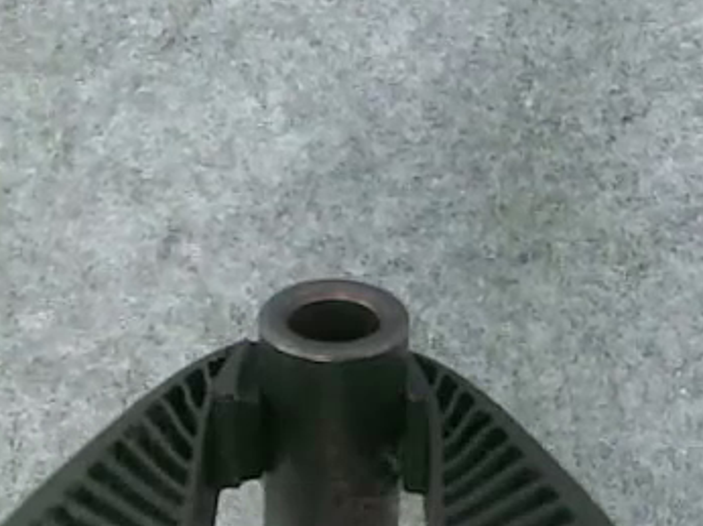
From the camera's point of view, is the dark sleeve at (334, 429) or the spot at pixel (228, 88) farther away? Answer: I'd go with the spot at pixel (228, 88).
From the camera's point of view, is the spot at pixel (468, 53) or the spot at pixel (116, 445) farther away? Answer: I'd go with the spot at pixel (468, 53).
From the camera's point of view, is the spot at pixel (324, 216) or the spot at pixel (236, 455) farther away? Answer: I'd go with the spot at pixel (324, 216).
